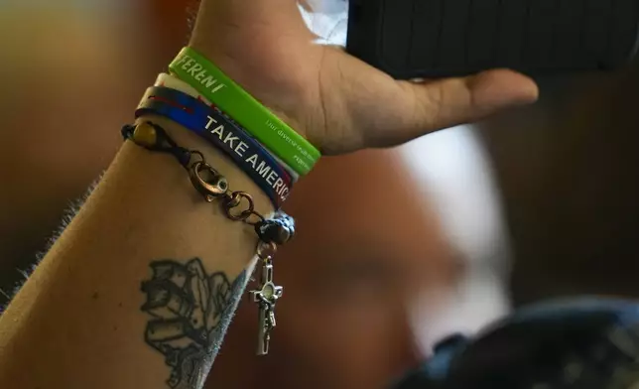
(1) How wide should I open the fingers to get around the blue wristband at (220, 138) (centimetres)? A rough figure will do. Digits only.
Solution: 1
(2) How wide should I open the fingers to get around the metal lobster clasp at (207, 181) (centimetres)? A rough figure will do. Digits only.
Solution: 1
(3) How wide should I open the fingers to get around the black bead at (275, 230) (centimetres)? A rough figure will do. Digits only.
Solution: 1
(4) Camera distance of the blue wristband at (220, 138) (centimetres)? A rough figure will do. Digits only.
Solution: 39
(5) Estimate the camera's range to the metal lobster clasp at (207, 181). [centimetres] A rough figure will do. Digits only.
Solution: 39
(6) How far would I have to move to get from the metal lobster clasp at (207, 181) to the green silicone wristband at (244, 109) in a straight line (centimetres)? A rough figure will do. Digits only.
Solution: 3
